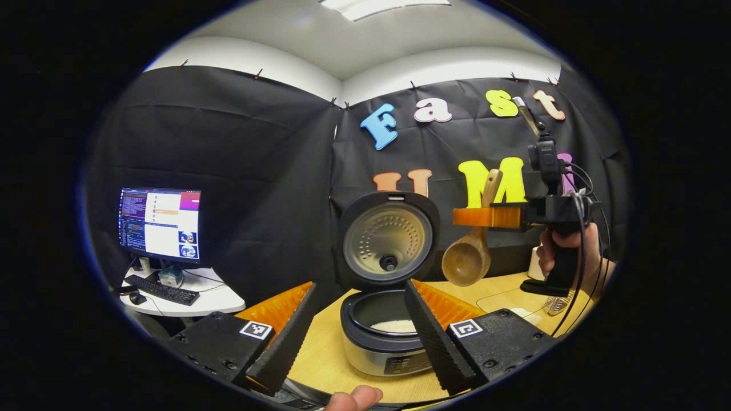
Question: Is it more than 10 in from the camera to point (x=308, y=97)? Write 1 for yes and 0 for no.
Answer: 1

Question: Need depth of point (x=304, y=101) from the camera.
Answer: About 36.1 in.

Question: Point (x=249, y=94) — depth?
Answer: About 25.1 in.

